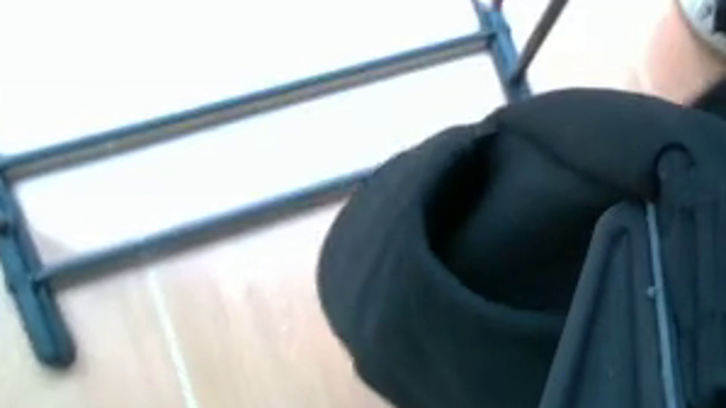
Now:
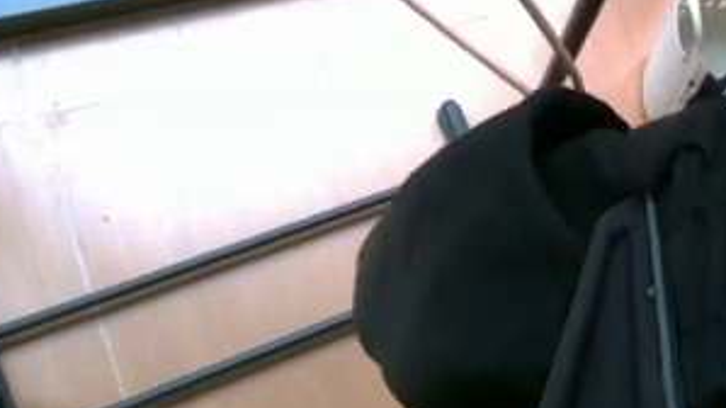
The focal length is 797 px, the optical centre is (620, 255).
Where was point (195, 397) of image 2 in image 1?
[210, 241]
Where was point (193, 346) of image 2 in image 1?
[208, 190]
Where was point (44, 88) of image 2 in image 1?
out of view
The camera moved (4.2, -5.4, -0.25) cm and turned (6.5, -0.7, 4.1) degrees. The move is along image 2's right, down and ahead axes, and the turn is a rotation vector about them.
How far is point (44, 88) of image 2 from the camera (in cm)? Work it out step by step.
In image 1: out of view, so can't triangulate
Depth by eye: about 115.3 cm
